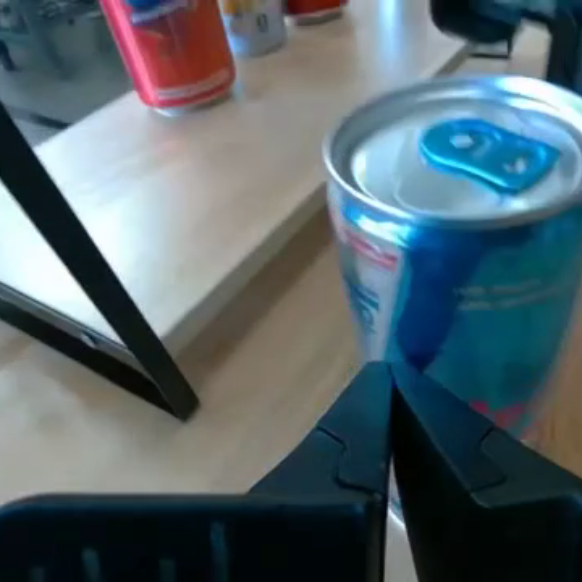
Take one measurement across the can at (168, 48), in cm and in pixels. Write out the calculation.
Physical size ≈ 6.3 cm
Edges: (123, 61), (223, 33)
Size in the image = sqrt((223 - 123)^2 + (61 - 33)^2) = 104 px
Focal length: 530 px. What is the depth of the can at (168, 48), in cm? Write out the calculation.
Distance from the camera = focal length * physical size / size in the image = 530 * 6.3 / 104 = 32.1 cm
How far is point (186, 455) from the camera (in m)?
0.207
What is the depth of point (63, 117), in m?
2.640
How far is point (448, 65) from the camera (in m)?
0.349
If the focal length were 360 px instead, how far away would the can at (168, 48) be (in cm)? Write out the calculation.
Distance from the camera = focal length * physical size / size in the image = 360 * 6.3 / 104 = 21.8 cm
